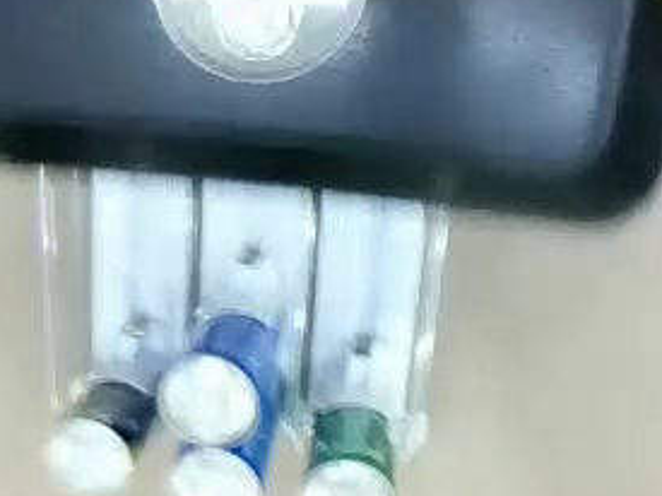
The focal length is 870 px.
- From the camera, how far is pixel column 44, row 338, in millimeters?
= 589
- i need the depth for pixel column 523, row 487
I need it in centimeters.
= 59.9
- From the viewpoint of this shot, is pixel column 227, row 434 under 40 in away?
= yes
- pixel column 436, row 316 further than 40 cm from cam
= yes
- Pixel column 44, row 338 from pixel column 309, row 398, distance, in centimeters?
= 19.1
